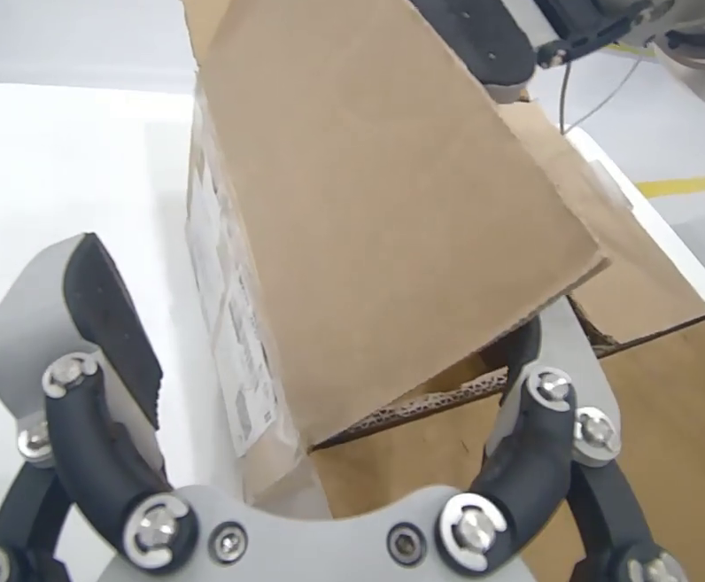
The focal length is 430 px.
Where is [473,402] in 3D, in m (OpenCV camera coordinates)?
(0.052, 0.048, 0.192)

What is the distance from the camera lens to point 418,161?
0.11 metres

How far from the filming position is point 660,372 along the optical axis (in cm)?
23.9

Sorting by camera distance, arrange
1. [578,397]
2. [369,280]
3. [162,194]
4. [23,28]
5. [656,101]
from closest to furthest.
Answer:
[578,397], [369,280], [162,194], [23,28], [656,101]

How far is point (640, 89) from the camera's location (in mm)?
3053

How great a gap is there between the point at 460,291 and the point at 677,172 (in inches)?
123.66

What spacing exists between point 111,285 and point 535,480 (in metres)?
0.10

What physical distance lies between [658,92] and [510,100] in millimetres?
4049

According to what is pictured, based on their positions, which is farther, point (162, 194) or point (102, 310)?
point (162, 194)

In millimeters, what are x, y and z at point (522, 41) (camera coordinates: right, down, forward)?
(56, -82, 134)

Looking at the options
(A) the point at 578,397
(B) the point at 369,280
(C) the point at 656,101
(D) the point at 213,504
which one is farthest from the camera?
(C) the point at 656,101

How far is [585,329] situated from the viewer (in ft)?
0.83

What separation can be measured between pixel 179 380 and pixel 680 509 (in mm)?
293

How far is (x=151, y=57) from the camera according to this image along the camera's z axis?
4.633 feet

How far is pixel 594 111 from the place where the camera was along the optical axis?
2.48 m

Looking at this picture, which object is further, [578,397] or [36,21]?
[36,21]

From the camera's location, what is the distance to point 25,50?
3.952 ft

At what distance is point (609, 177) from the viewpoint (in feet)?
1.15

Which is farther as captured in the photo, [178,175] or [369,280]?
[178,175]

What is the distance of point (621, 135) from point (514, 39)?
2.95 m

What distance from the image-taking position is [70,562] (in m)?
0.24

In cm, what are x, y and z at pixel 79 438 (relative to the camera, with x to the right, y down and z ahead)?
(-4.7, 2.6, 7.1)

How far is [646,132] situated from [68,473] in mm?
3396
